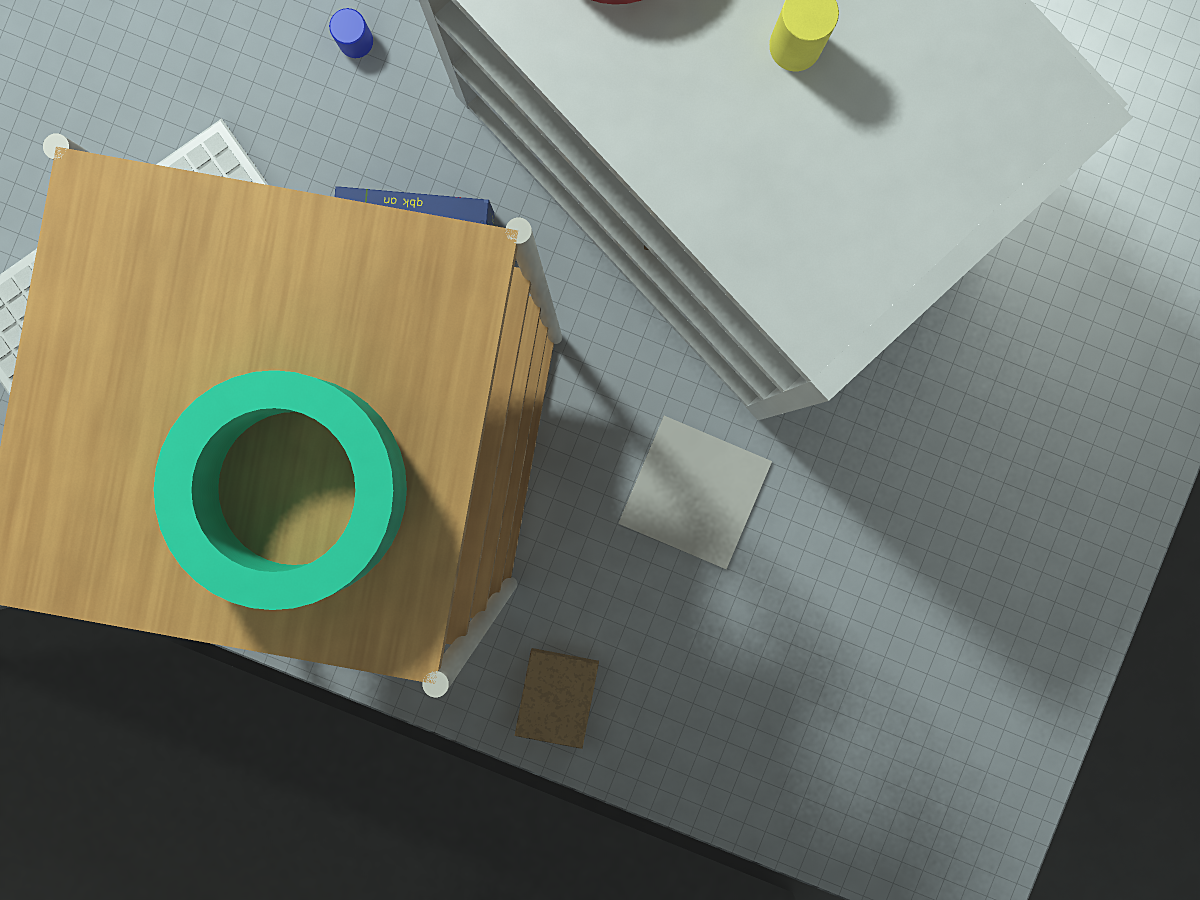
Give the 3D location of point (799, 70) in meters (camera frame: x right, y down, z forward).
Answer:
(0.126, -0.239, 0.926)

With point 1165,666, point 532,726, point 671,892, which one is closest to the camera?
point 532,726

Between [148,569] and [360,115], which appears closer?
[148,569]

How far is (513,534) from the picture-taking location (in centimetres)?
132.5

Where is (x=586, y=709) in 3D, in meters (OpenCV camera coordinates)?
(-0.012, 0.233, 1.316)

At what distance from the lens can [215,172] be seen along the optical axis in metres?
1.32

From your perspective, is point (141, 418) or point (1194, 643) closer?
point (141, 418)

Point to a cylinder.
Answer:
(351, 33)

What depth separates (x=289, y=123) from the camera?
1.34 m

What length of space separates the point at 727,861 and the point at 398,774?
1.835 feet

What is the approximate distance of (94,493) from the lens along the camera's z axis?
0.73 meters

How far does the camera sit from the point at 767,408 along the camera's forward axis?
1214 mm

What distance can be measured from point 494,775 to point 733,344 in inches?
48.08

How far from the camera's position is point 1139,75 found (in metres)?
1.34

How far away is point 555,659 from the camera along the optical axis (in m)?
1.32

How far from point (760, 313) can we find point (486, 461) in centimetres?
19.9

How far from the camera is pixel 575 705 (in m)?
1.32

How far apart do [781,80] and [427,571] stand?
1.339ft
